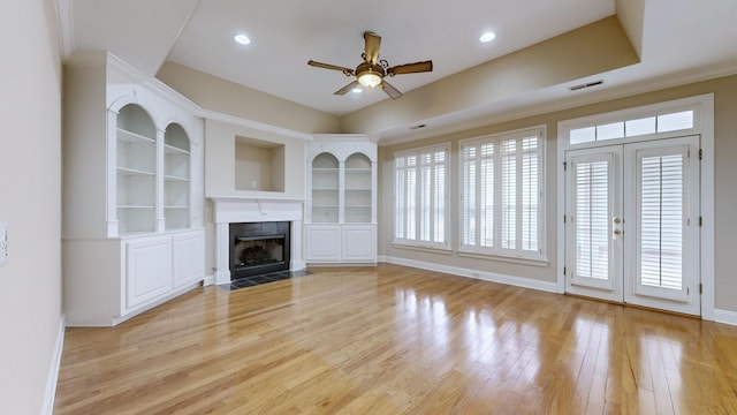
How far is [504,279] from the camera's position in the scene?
16.1 ft

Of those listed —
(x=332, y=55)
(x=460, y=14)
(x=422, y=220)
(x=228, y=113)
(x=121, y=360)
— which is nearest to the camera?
(x=121, y=360)

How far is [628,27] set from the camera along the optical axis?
3014 millimetres

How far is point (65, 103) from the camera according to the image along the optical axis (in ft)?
9.74

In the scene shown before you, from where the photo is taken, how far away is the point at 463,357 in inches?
97.5

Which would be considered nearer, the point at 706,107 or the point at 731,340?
the point at 731,340

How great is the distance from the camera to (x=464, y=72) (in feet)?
14.8

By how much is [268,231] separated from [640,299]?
18.3ft

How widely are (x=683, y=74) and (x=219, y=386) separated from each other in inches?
215

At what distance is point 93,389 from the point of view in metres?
2.03

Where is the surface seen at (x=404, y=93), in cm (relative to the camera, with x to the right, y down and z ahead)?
(65, -203, 536)

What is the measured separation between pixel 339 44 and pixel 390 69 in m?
0.85

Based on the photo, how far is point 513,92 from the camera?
4023mm

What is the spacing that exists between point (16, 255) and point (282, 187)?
4595mm

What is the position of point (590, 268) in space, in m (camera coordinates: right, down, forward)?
(3.03, 0.83, 4.11)

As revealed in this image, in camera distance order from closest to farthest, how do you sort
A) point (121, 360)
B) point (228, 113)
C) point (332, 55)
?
point (121, 360), point (332, 55), point (228, 113)

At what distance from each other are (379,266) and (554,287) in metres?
3.10

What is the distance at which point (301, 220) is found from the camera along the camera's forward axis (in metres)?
6.00

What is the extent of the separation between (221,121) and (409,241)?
4095 mm

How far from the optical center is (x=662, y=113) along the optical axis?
361cm

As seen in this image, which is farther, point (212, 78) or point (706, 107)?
point (212, 78)

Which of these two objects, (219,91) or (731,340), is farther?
(219,91)

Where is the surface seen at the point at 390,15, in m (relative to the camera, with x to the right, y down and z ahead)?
(0.24, -2.08, 3.26)
